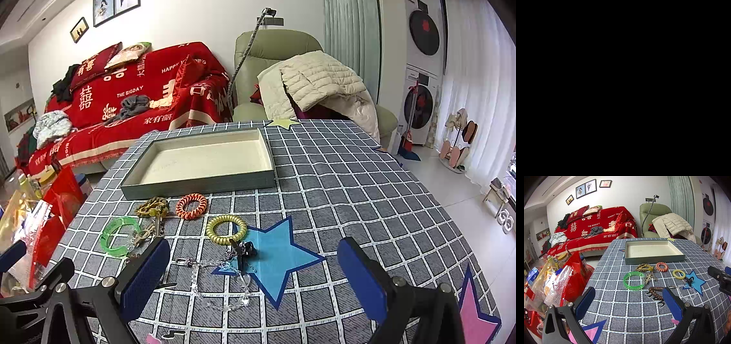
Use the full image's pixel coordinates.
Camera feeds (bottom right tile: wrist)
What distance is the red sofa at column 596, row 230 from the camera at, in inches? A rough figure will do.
52 in
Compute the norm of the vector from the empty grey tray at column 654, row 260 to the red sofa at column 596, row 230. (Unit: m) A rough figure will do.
1.38 m
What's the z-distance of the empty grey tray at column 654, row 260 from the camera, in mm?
325 mm
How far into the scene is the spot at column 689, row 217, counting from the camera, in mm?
950 mm
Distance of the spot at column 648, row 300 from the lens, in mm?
198 mm
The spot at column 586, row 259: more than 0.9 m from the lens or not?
yes
